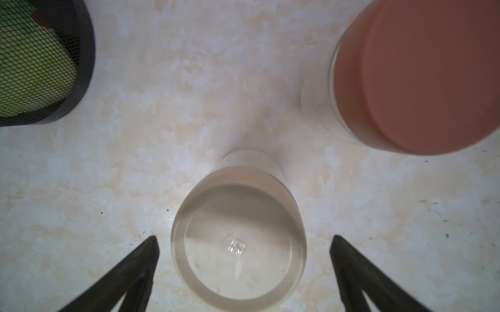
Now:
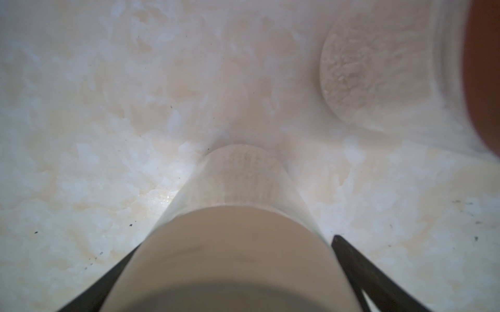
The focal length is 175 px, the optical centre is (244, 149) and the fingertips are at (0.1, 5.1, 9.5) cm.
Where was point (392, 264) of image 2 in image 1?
[375, 256]
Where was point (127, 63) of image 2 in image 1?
[177, 97]
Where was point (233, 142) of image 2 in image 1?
[243, 148]
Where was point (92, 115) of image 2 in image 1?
[151, 130]
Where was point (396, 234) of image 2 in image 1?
[375, 227]
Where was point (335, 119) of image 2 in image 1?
[316, 133]
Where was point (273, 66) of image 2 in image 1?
[271, 98]
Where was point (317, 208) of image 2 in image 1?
[307, 202]
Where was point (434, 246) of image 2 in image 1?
[410, 241]
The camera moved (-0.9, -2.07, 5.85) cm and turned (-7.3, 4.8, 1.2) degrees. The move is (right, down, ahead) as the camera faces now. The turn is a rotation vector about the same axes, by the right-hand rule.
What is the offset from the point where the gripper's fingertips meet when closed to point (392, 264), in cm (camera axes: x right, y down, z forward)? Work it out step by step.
In image 1: (375, 256)
Lens distortion: small
Corrected for the turn = (375, 256) rotated by (7.3, -4.8, -1.2) degrees = (348, 220)
Disparity in x = 348 - 392 = -44 px
Pixels from centre = 348 - 244 = 104 px
Depth = (focal length · move right - pixels from centre · move ahead) / disparity = (175 · (-0.9) - 104 · 5.85) / (-44) = (-157.5 - 608.4) / (-44) = -765.9 / (-44) = 17.4 cm
Right of the camera ≈ 14.8 cm
Down from the camera ≈ 10.7 cm
From the fingertips = (right, down, depth) - fingertips = (14.8, 10.7, 17.4) - (0.1, 5.1, 9.5) = (14.7, 5.6, 7.9) cm
Is that point where the fingertips would close? no
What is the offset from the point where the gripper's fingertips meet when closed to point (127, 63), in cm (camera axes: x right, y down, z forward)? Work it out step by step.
In image 1: (177, 97)
Lens distortion: small
Corrected for the turn = (177, 97) rotated by (7.3, -4.8, -1.2) degrees = (154, 71)
Disparity in x = 154 - 127 = 27 px
Pixels from centre = 154 - 244 = -90 px
Depth = (focal length · move right - pixels from centre · move ahead) / disparity = (175 · (-0.9) - (-90) · 5.85) / 27 = (-157.5 - (-526.5)) / 27 = 369 / 27 = 13.7 cm
Right of the camera ≈ -9.2 cm
Down from the camera ≈ -6.2 cm
From the fingertips = (right, down, depth) - fingertips = (-9.2, -6.2, 13.7) - (0.1, 5.1, 9.5) = (-9.3, -11.3, 4.2) cm
Is that point where the fingertips would close? no
